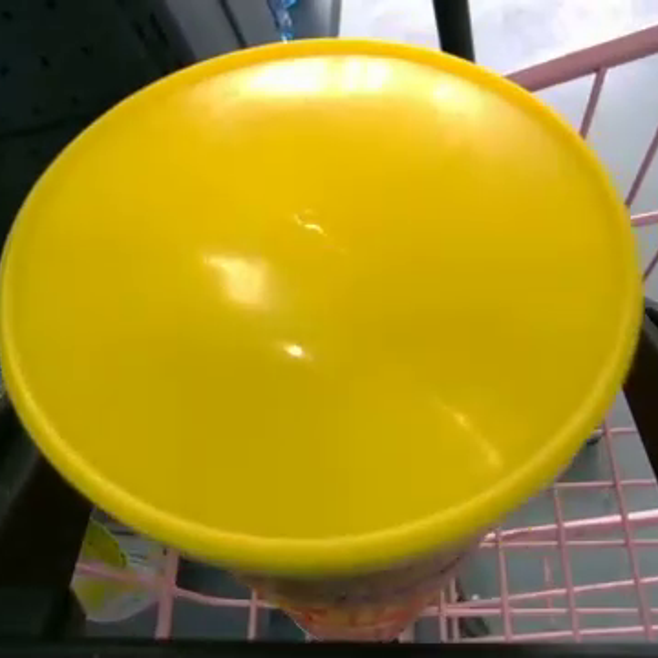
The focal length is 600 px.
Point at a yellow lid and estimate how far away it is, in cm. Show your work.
Pixel: (317, 317)
Edge pixels: (1, 365), (633, 250)
Apparent span = sqrt((633 - 1)^2 + (365 - 250)^2) = 642 px
Actual span ≈ 7.0 cm
Distance from the camera = focal length * actual span / apparent span = 600 * 7.0 / 642 = 6.5 cm
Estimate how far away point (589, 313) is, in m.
0.065
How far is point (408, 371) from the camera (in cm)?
6.5
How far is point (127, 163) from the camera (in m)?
0.078
